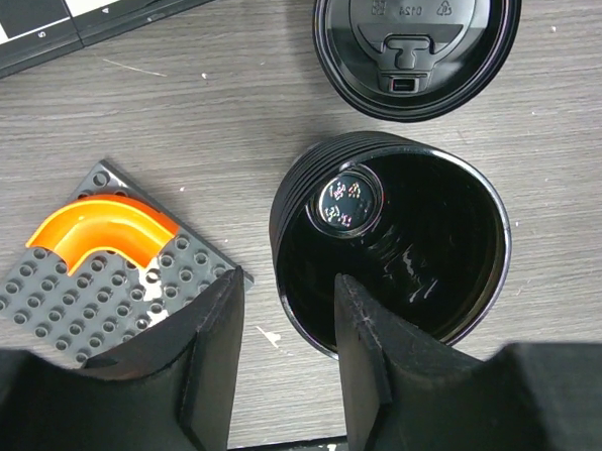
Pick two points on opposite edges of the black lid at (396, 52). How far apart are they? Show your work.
True size: about 8.9 cm
Edges: (317, 52), (508, 52)
Size in the image = 508 - 317 = 191 px
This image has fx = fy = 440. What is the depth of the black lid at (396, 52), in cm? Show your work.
Depth = focal length * true size / size in the image = 440 * 8.9 / 191 = 20.5 cm
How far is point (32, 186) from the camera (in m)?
0.277
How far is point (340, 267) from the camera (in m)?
0.225
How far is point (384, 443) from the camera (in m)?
0.068
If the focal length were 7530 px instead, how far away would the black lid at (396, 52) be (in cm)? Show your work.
Depth = focal length * true size / size in the image = 7530 * 8.9 / 191 = 350.9 cm
